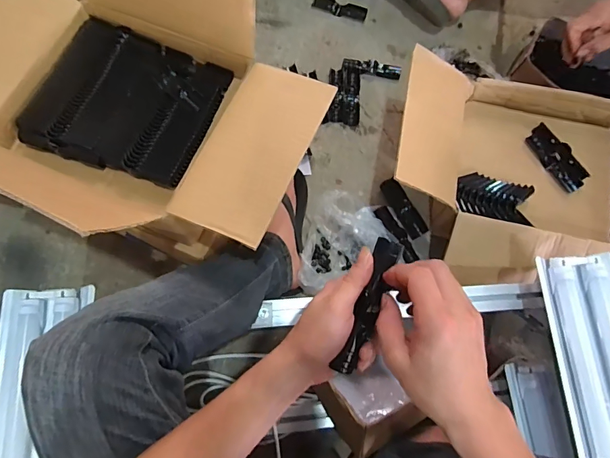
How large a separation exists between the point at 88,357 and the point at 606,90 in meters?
1.054

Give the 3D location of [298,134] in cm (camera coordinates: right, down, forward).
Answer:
(-0.9, -12.7, 54.5)

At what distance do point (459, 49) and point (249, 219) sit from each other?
2.271ft

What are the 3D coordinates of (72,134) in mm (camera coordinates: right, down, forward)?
(-352, -143, 608)

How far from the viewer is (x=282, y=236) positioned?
28.11 inches

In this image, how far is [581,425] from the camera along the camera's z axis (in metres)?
0.526

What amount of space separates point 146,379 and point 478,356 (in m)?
0.303

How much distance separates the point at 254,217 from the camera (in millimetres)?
513

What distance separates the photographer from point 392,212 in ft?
2.659

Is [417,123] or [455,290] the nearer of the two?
[455,290]

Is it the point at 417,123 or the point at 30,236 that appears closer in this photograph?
the point at 417,123

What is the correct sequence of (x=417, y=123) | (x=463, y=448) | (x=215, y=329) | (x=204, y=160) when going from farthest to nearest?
(x=417, y=123) > (x=204, y=160) > (x=215, y=329) > (x=463, y=448)

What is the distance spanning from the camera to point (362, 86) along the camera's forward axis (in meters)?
0.892

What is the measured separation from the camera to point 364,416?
2.065 ft

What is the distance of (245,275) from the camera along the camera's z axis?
0.590m

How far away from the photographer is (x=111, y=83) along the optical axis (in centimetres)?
63.3

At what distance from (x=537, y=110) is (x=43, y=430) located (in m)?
0.911

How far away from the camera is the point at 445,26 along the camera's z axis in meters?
0.959

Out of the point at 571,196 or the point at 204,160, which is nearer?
the point at 204,160

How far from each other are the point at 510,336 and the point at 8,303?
84.5cm

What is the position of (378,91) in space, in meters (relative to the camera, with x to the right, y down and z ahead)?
(0.162, -0.304, 0.894)

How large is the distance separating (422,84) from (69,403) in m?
0.655

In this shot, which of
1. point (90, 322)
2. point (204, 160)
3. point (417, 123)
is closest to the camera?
point (90, 322)
